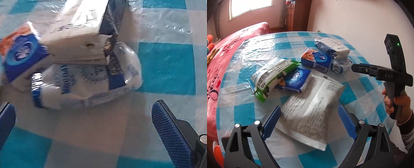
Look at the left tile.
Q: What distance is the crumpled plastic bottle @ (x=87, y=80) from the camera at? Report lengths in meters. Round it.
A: 0.14m.
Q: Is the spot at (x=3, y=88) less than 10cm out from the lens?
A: No.
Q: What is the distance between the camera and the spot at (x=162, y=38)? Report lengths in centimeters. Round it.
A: 17cm.
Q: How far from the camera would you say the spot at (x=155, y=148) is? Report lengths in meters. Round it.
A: 0.13m.
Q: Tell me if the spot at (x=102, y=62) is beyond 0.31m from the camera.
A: No.
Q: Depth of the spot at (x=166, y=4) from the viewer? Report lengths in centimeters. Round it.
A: 20cm.
